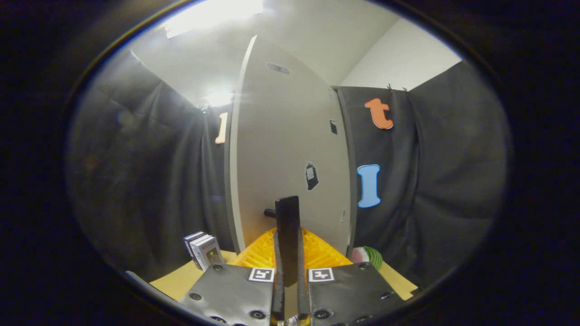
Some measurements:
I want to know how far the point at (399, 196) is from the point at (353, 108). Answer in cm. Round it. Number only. 68
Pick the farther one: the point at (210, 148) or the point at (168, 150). point at (210, 148)
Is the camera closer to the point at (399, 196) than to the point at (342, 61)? yes
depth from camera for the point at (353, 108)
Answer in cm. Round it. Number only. 79
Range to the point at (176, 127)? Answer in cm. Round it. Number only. 71
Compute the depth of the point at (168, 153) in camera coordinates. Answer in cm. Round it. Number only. 68
